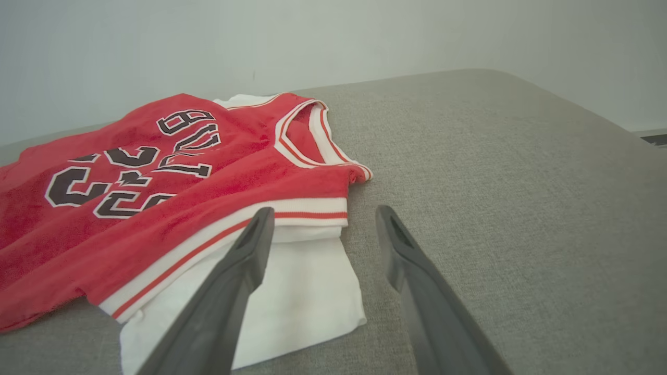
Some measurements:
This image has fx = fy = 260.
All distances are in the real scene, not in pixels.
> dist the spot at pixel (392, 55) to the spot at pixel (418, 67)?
6.9 centimeters
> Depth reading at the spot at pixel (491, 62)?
59.9 centimeters
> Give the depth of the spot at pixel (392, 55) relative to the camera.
57.9 centimeters
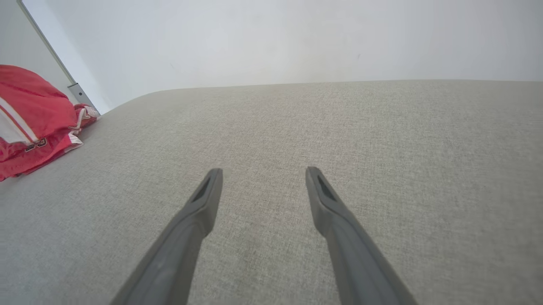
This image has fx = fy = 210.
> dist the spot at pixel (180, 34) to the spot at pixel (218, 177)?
71.8 centimeters
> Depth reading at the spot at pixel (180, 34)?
62.7 centimeters
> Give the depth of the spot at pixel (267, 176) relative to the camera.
18.6 centimeters
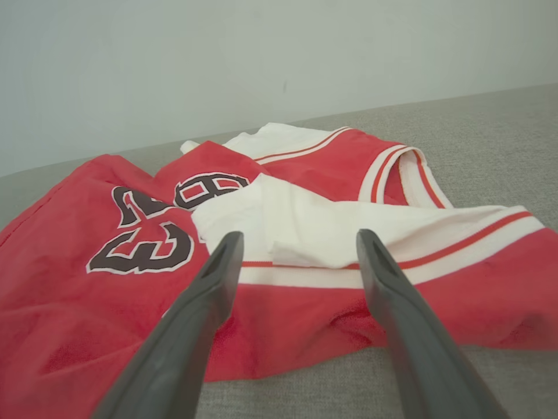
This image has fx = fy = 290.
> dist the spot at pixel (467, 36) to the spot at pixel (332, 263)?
47.9 centimeters
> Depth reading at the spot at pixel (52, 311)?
16.4 centimeters
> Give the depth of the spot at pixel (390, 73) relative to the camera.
47.0 centimeters
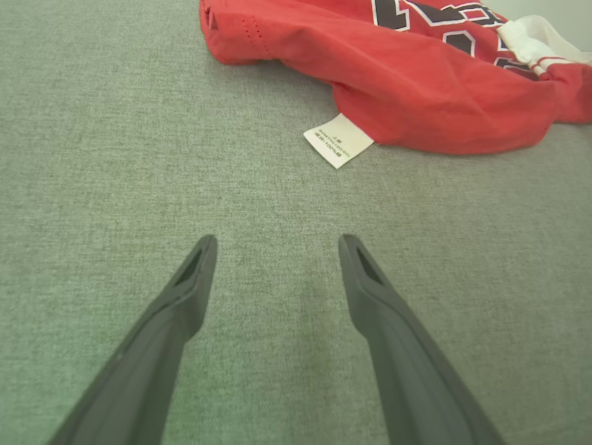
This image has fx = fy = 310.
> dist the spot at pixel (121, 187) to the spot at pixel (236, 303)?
7.1 centimeters
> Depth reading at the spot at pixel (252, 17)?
14.5 centimeters
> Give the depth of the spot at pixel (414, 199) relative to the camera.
16.2 centimeters
